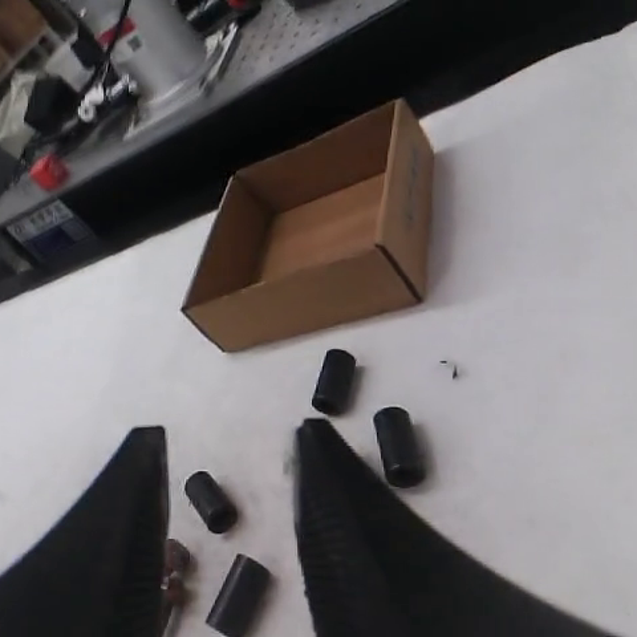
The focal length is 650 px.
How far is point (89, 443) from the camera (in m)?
0.467
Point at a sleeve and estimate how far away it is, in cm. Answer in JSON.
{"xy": [211, 500], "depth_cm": 33.9}
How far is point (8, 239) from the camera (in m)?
0.963
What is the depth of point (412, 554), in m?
0.074
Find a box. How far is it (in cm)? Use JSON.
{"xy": [307, 300], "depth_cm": 39.2}
